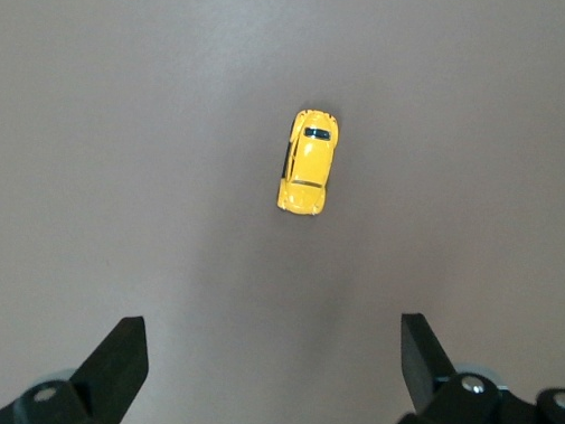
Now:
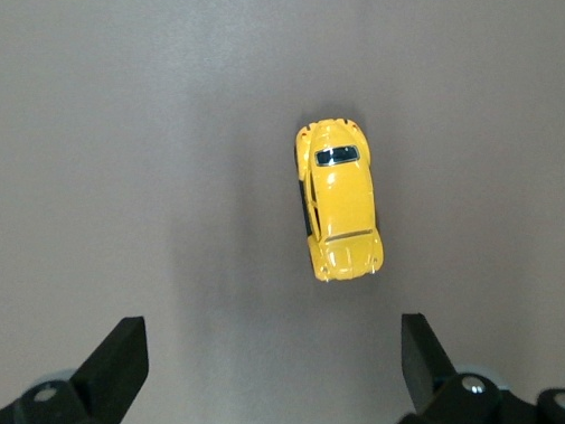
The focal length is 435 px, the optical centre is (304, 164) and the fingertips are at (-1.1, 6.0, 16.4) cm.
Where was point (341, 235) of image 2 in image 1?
[302, 181]
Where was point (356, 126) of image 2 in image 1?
[335, 121]
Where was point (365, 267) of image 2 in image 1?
[309, 209]
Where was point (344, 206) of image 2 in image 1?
[310, 165]
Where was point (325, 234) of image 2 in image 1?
[292, 178]
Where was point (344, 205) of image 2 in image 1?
[310, 164]
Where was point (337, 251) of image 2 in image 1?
[296, 191]
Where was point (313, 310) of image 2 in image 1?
[269, 229]
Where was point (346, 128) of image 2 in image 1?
[329, 120]
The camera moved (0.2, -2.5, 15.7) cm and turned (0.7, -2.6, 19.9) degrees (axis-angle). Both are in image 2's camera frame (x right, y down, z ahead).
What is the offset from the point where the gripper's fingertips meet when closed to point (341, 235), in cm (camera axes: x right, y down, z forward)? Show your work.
Same point in image 1: (302, 181)
Lens distortion: small
Without the rotation = (302, 181) rotated by (-0.7, 2.6, -19.9) degrees = (328, 183)
Shift in y = 183 - 235 = -52 px
Pixels from centre = 183 - 164 = 19 px
Depth = (focal length · move down - pixels from centre · move ahead) / shift = (435 · (-2.5) - 19 · 15.7) / (-52) = (-1087.5 - 298.3) / (-52) = -1385.8 / (-52) = 26.6 cm
Right of the camera = (x - centre x) · depth / focal length = (341 - 304) · 26.6 / 435 = 2.3 cm
Down from the camera = (y - centre y) · depth / focal length = (235 - 164) · 26.6 / 435 = 4.3 cm
Offset = (right, down, depth) - fingertips = (2.3, 4.3, 26.6) - (-1.1, 6.0, 16.4) = (3.4, -1.7, 10.2) cm
Between the fingers? no
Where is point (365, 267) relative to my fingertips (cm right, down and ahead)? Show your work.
Same point in image 1: (309, 209)
Lens distortion: small
Without the rotation = (309, 209) rotated by (-0.7, 2.6, -19.9) degrees = (344, 207)
Shift in y = 207 - 267 = -60 px
Pixels from centre = 207 - 164 = 43 px
Depth = (focal length · move down - pixels from centre · move ahead) / shift = (435 · (-2.5) - 43 · 15.7) / (-60) = (-1087.5 - 675.1) / (-60) = -1762.6 / (-60) = 29.4 cm
Right of the camera = (x - centre x) · depth / focal length = (365 - 304) · 29.4 / 435 = 4.1 cm
Down from the camera = (y - centre y) · depth / focal length = (267 - 164) · 29.4 / 435 = 7.0 cm
Offset = (right, down, depth) - fingertips = (4.1, 7.0, 29.4) - (-1.1, 6.0, 16.4) = (5.2, 1.0, 13.0) cm
Between the fingers? no
